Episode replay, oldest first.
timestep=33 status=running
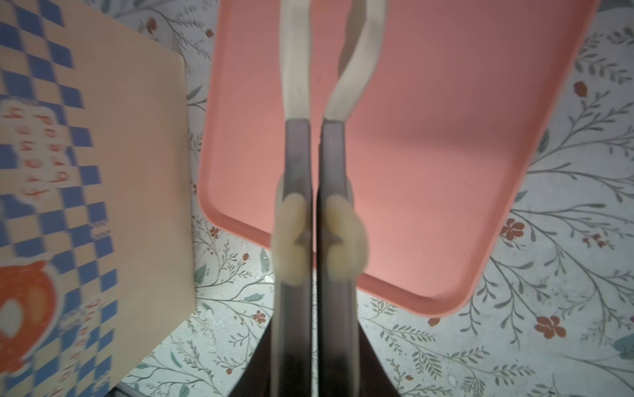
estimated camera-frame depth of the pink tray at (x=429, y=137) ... 6.8 inches
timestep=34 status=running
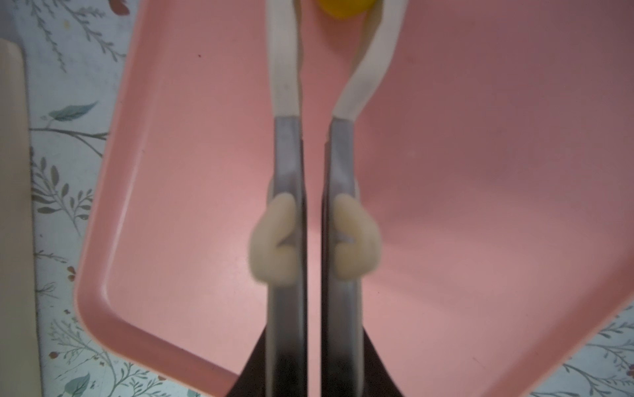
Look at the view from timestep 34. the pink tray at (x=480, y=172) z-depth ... 4.4 inches
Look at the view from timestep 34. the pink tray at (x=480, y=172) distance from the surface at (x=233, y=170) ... 5.0 inches
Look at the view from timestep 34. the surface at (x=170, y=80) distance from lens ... 4.2 inches
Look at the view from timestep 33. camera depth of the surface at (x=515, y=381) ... 7.1 inches
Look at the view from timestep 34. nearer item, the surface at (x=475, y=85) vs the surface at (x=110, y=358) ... the surface at (x=475, y=85)
